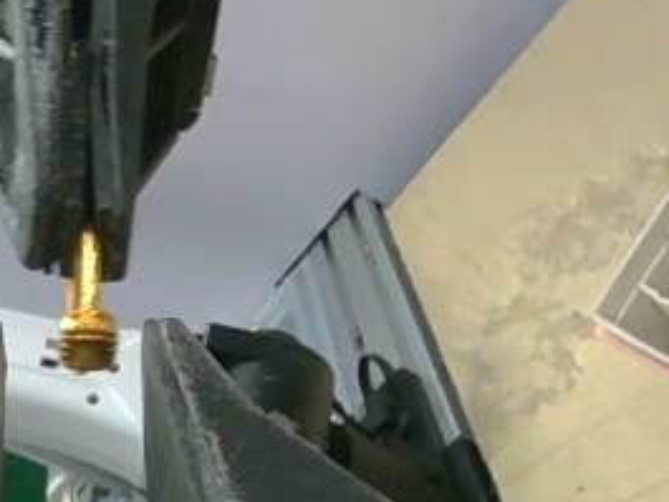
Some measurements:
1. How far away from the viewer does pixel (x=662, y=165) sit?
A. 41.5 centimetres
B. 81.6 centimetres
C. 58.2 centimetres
C.
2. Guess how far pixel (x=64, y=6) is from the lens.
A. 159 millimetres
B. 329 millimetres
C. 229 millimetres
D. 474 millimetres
A.
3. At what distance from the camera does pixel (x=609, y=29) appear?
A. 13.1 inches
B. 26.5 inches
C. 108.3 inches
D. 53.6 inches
B.
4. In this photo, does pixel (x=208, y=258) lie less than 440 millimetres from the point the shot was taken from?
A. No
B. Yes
A.
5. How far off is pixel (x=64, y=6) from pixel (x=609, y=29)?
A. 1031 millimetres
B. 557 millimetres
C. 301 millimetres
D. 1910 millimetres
B.
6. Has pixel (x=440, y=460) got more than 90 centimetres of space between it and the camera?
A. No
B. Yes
A.
